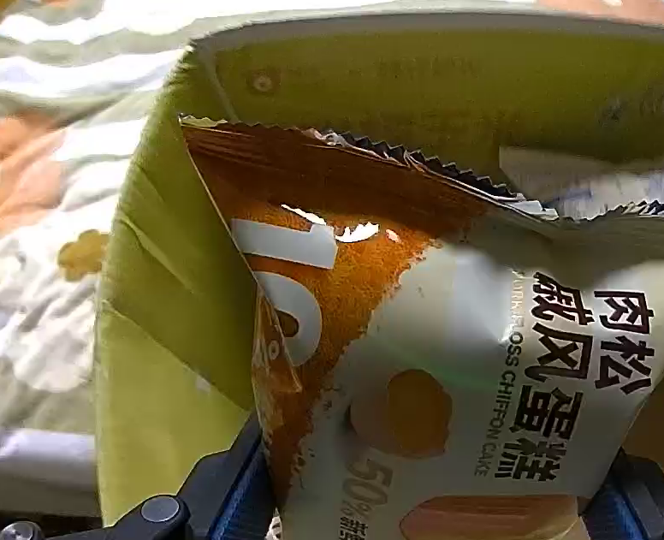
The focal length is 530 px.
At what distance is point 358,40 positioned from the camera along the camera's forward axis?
0.203 meters

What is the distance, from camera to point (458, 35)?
201 millimetres

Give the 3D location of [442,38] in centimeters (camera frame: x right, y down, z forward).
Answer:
(4.3, -9.7, 20.2)

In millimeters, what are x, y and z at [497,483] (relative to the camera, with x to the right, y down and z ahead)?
(27, 37, 82)

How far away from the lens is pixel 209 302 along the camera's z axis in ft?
0.668

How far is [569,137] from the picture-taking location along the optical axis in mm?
249

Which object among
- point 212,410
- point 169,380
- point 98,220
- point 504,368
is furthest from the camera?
point 98,220

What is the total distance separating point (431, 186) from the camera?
0.279 feet

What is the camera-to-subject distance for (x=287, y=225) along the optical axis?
0.279ft

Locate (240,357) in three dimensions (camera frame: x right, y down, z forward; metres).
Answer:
(-0.040, 0.037, 0.224)

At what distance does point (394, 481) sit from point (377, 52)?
0.578ft

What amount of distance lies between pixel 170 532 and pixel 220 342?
134 millimetres

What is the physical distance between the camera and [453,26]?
0.198m

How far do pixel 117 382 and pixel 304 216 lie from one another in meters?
0.084

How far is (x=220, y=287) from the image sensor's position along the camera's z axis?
8.46 inches

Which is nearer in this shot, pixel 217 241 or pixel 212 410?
pixel 212 410

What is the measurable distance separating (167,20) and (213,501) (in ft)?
2.620

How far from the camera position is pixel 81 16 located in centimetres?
75.3

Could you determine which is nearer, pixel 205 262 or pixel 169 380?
pixel 169 380

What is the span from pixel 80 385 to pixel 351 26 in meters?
0.398

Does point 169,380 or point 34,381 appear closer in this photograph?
point 169,380

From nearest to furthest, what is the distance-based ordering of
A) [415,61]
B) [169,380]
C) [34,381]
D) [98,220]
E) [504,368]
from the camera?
1. [504,368]
2. [169,380]
3. [415,61]
4. [34,381]
5. [98,220]

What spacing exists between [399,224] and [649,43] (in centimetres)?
20.1
